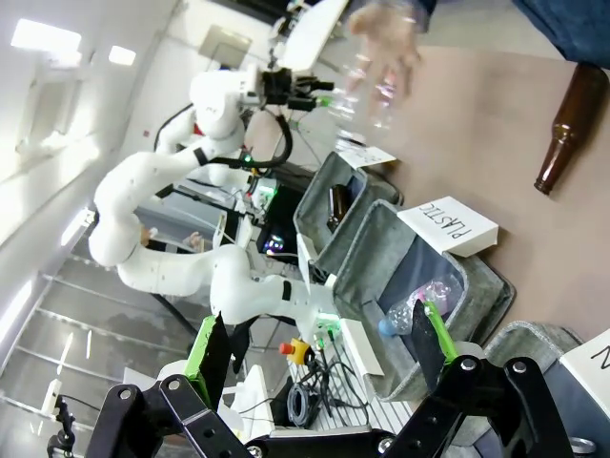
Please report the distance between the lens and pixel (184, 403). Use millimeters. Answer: 90
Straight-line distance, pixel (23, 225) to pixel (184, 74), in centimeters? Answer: 343.0
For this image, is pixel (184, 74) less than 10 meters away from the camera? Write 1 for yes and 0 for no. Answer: 1
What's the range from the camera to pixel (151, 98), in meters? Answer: 4.749
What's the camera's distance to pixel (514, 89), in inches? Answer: 18.7
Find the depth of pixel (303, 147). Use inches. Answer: 107.0
